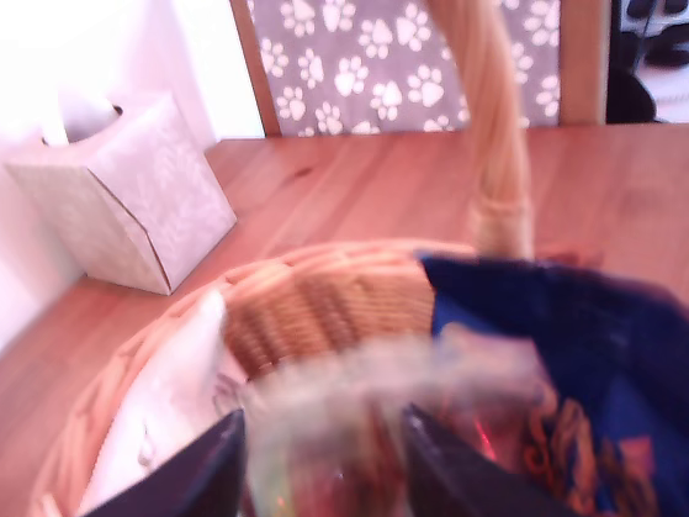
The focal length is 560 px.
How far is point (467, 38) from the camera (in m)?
0.117
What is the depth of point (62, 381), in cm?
41.5
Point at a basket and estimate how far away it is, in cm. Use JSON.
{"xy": [317, 299], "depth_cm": 21.8}
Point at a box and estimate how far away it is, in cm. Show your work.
Position in the image: (131, 198)
Edge pixels: (91, 136), (172, 289)
Size in pixels = √((172 - 91)² + (289 - 136)²) = 173 px
Actual size ≈ 12.4 cm
Distance from the camera = focal length × actual size / size in pixels = 560 × 12.4 / 173 = 40.1 cm
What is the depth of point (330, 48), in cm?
50.0
